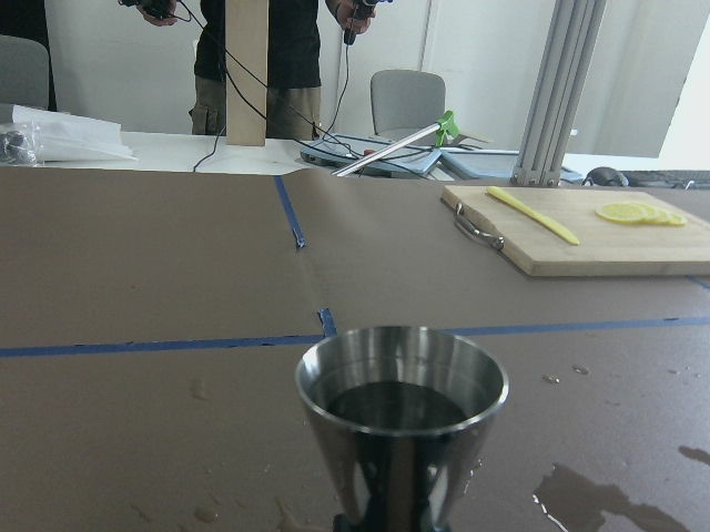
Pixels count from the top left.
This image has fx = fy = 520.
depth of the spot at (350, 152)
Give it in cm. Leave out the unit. 116.6
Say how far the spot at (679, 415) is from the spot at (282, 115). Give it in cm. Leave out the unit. 142.2
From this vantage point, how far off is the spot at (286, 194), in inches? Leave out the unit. 25.4
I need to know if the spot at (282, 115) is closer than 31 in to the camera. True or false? false
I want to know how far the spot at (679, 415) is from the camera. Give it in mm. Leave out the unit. 330
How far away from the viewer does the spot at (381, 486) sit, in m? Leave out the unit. 0.153
